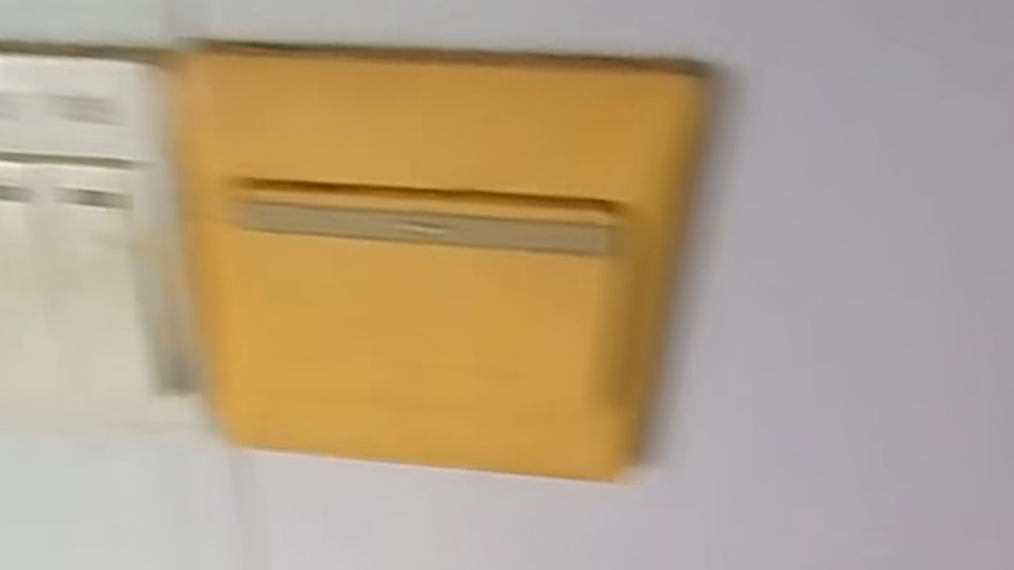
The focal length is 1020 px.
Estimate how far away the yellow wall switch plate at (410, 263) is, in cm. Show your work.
Endpoints: (184, 218), (688, 218)
Real size ≈ 9.1 cm
Apparent size = 688 - 184 = 504 px
Depth = focal length * real size / apparent size = 1020 * 9.1 / 504 = 18.4 cm
